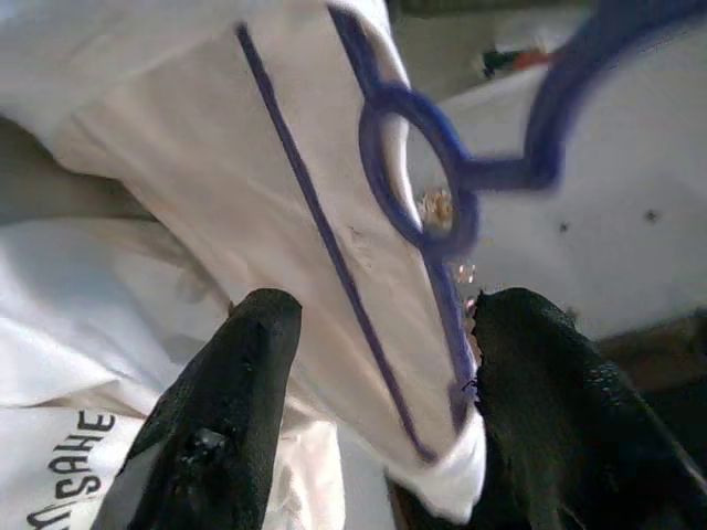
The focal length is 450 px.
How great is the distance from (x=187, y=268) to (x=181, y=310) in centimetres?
2.4

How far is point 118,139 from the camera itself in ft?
0.74

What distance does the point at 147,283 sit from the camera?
25.1 centimetres

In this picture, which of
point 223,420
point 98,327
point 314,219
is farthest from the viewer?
point 98,327

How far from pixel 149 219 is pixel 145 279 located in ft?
0.12

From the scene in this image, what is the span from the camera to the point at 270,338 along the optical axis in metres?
0.08

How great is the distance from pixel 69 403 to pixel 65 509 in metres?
0.04

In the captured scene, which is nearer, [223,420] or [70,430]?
[223,420]

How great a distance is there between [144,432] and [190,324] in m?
0.20

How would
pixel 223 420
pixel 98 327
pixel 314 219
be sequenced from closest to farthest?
pixel 223 420 < pixel 314 219 < pixel 98 327

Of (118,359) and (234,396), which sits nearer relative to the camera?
(234,396)

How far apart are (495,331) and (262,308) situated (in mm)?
47

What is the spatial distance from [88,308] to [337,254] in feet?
0.47

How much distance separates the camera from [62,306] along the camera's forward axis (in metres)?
0.21

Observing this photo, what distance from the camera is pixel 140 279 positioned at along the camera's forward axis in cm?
25.0

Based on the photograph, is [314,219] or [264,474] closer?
[264,474]

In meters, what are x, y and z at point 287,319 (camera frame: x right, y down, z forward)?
(-0.013, 0.013, 0.092)

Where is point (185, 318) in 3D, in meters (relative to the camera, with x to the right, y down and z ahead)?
(-0.095, 0.034, 0.255)

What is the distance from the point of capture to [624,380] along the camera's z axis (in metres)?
0.07

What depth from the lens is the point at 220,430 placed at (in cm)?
6.2

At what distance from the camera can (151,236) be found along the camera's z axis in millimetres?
256

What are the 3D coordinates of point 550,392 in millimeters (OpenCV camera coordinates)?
(31, 21, 70)

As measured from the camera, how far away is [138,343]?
0.776 feet
